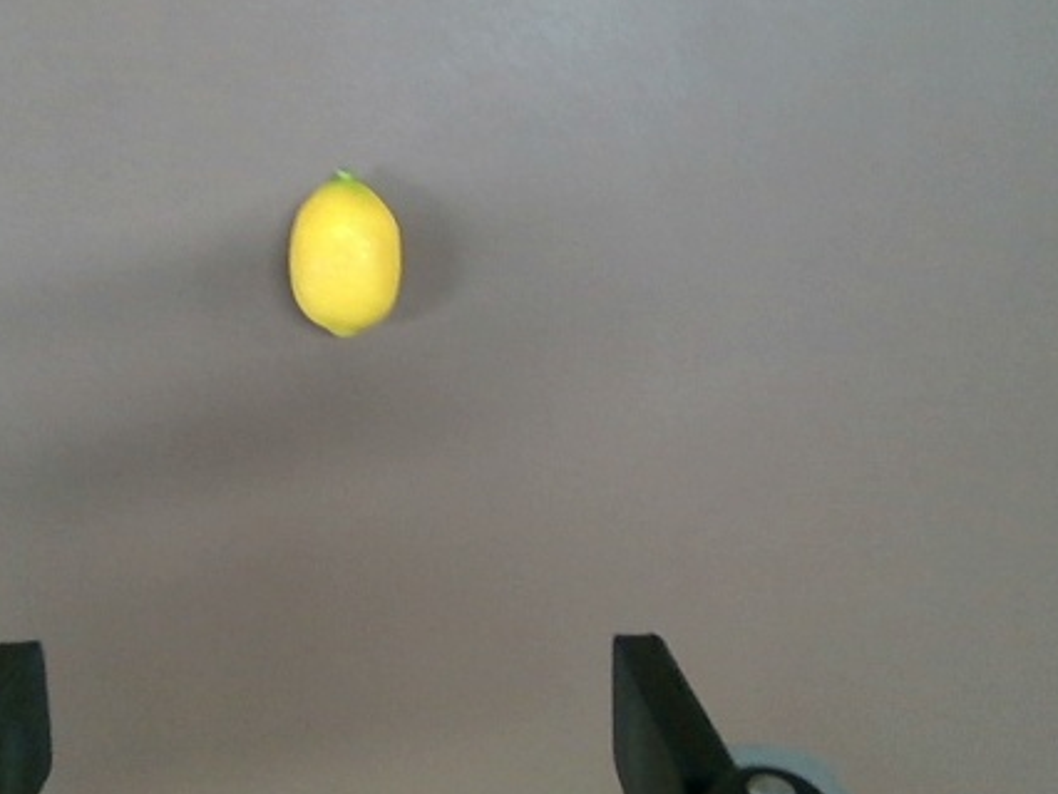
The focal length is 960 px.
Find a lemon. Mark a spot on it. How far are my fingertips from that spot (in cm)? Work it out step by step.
Where the fingertips would meet: at (332, 651), depth ≈ 16.4 cm
Lemon: at (343, 234), depth ≈ 51.2 cm
Forward = object depth - fingertip depth = 51.2 - 16.4 = 34.8 cm
Right of the fingertips ≈ -1.7 cm
Down from the fingertips ≈ -9.5 cm
Distance = sqrt(forward^2 + right^2 + down^2) = sqrt(34.8^2 + (-1.7)^2 + (-9.5)^2) = 36.1 cm
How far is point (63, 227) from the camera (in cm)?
57.9
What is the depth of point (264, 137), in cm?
56.7
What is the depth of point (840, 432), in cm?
58.3
